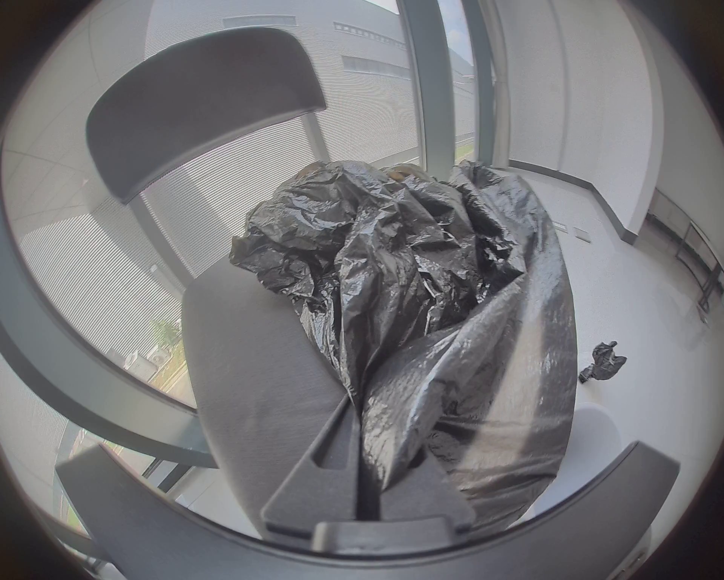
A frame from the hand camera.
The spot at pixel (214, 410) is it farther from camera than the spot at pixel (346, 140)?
No
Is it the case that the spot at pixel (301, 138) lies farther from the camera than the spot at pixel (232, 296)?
Yes
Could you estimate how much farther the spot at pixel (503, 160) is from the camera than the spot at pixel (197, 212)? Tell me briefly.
It's 131.8 cm farther away.
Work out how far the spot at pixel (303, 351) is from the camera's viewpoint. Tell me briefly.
About 11.8 cm.
